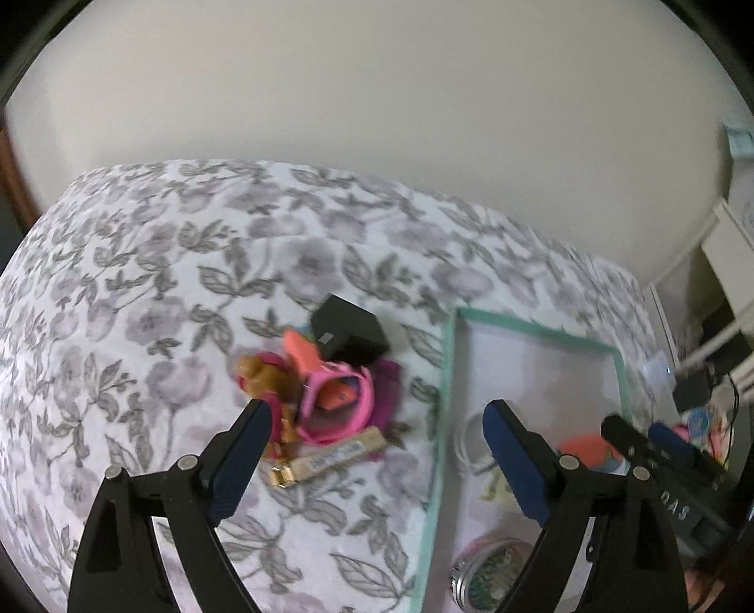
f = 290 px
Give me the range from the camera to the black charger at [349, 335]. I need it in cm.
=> Close to 19.0 cm.
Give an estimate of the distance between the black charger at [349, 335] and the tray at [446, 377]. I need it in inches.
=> Straight line: 3.3 in.
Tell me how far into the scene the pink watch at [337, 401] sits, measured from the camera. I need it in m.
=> It's roughly 0.199 m from the lens.
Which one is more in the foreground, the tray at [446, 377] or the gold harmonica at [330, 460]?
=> I'd say the gold harmonica.
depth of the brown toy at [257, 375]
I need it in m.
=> That's 0.182 m.
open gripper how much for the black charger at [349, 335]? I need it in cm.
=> About 6.3 cm across.
